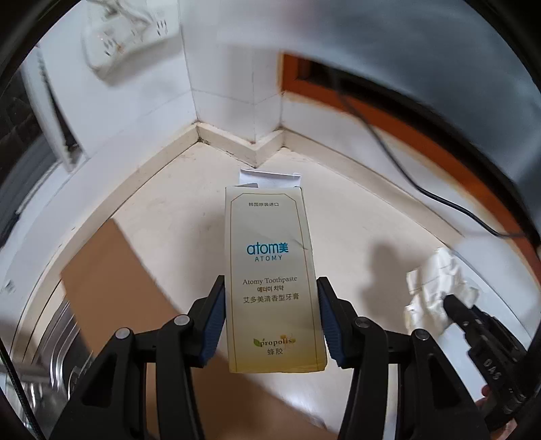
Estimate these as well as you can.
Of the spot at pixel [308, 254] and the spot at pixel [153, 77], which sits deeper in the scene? spot at pixel [153, 77]
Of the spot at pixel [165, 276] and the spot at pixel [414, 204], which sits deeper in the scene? spot at pixel [414, 204]
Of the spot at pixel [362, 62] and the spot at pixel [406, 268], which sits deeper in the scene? spot at pixel [406, 268]
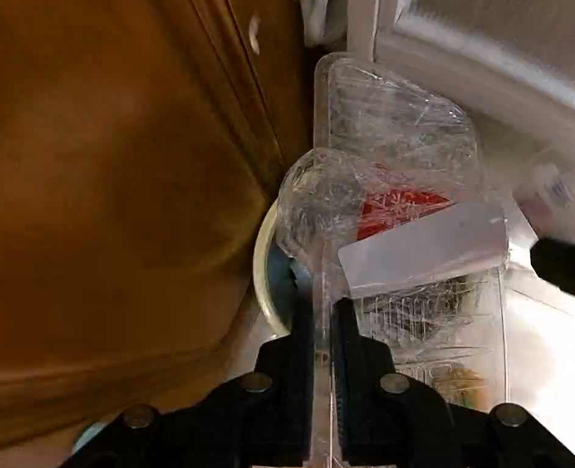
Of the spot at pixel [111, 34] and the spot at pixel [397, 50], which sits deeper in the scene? spot at pixel [397, 50]
